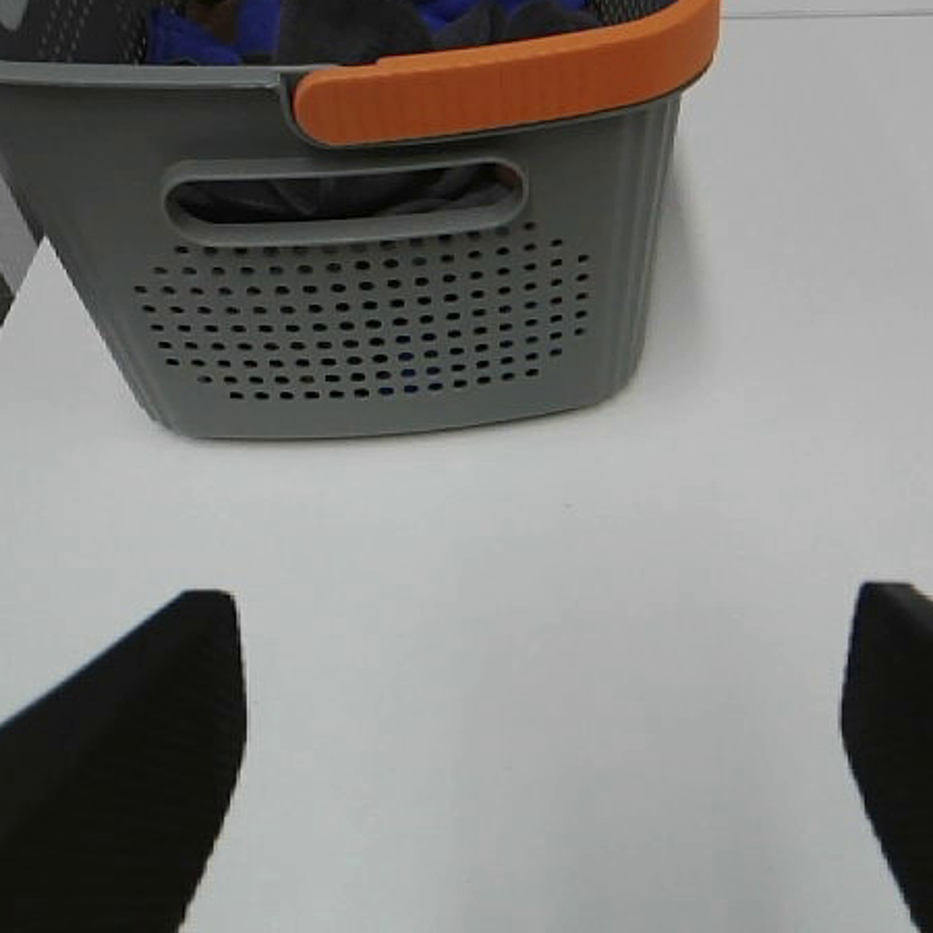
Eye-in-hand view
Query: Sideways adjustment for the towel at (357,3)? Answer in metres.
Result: left: 0.074 m
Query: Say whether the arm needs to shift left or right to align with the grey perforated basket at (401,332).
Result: left
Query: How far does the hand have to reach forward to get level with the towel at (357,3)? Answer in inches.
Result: 14.7 in
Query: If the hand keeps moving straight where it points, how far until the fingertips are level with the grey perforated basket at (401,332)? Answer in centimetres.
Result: 28.0 cm
